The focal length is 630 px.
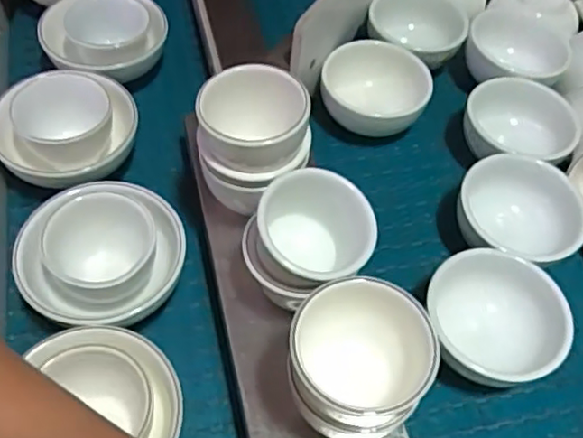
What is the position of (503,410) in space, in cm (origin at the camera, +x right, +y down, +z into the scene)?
(15.3, 13.8, 45.6)

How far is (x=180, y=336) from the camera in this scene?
18.54 inches

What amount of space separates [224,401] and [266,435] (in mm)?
60

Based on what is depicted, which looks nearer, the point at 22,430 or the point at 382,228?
the point at 22,430

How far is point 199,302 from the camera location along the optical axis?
485 mm

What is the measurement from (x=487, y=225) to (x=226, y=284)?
0.236 meters

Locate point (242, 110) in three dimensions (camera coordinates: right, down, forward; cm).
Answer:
(-3.2, -7.0, 40.5)

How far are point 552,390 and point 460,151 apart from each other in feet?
0.750

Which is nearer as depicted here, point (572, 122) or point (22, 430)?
point (22, 430)

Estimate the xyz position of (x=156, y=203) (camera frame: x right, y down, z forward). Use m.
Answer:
(-0.101, -0.011, 0.467)

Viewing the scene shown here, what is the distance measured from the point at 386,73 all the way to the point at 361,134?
0.072 meters

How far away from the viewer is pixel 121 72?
555mm

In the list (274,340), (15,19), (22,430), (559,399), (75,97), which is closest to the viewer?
(22,430)

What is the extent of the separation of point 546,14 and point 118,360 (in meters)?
0.555

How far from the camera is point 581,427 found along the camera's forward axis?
17.86 inches

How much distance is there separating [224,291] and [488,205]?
0.238 m

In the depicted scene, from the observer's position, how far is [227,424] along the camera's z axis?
17.04 inches

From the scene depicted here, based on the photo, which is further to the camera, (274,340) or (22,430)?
(274,340)

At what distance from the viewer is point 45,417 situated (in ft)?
0.968

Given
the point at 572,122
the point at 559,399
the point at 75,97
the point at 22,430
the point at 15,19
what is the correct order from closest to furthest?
the point at 22,430
the point at 559,399
the point at 75,97
the point at 572,122
the point at 15,19

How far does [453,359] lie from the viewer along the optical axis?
433mm

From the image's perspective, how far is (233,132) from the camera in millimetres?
392

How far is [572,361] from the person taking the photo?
48.1 cm
